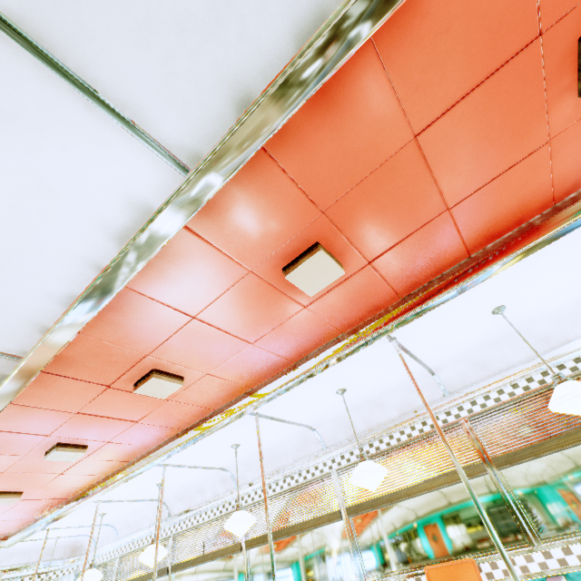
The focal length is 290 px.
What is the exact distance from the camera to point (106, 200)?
4.81 ft

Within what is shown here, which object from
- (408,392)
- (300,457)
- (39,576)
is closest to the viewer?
(408,392)

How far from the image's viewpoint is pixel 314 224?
1.95 meters

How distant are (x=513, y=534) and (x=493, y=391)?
1396 mm

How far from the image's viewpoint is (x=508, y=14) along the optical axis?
133 cm

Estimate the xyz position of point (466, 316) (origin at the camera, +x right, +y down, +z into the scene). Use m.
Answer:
(1.81, 0.27, 3.00)

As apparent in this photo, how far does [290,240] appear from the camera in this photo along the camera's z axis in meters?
2.00

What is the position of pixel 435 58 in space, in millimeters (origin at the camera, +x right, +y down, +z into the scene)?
(696, -1114, 1396)

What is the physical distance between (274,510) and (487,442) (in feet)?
11.1

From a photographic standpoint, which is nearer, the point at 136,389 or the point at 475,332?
the point at 136,389

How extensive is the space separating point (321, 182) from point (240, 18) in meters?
0.85

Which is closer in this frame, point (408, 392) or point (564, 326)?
point (564, 326)

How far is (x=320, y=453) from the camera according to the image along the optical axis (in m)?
4.48

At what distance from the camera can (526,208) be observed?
2223 millimetres

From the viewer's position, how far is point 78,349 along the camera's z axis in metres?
2.40

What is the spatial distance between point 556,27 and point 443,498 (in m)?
4.29

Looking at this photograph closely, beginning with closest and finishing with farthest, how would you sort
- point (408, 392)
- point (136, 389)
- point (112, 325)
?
1. point (112, 325)
2. point (136, 389)
3. point (408, 392)

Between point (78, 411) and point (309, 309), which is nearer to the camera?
point (309, 309)

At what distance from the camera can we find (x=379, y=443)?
412 cm

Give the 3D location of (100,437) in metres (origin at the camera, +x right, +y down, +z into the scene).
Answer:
(-2.38, 1.84, 3.64)

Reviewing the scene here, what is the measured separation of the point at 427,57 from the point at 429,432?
13.0 feet

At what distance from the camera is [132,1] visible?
1.00 metres

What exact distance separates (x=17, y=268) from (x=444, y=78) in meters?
2.51
